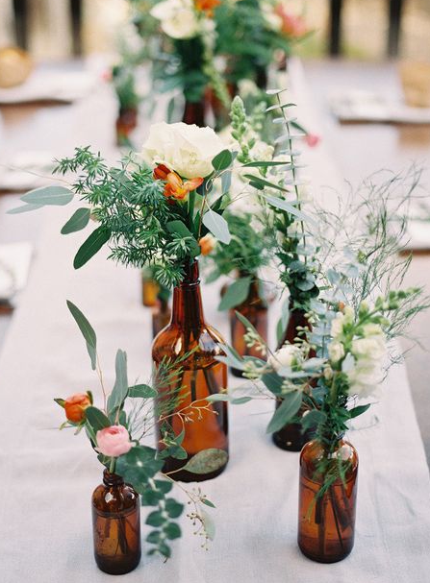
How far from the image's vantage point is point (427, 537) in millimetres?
978

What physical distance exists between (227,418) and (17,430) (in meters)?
0.29

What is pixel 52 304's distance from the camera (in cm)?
152

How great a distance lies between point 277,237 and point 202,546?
41 cm

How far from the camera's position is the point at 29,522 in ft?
3.33

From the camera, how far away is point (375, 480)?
1076 mm

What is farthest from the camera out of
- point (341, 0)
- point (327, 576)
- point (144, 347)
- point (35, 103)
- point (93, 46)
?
point (93, 46)

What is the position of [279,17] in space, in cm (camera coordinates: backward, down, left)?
(-211, -64, -15)

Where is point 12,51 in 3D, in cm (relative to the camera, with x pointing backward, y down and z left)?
(-252, -67, 56)

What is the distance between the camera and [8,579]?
928mm

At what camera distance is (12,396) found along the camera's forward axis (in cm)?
125

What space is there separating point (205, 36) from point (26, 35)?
60.3 inches

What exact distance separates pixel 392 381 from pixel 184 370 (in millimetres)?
382

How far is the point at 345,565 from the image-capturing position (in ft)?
3.10

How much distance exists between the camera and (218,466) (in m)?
1.08

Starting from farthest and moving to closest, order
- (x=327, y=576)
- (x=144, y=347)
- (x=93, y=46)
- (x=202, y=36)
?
(x=93, y=46) → (x=202, y=36) → (x=144, y=347) → (x=327, y=576)

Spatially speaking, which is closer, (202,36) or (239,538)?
(239,538)

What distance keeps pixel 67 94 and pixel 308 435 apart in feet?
5.38

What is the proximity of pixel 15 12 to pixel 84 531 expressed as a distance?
2.54 m

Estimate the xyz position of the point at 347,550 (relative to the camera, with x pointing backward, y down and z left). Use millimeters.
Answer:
(-952, 274, -140)

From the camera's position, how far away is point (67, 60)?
290 centimetres

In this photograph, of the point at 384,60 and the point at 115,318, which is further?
the point at 384,60

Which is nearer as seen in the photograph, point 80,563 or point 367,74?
point 80,563
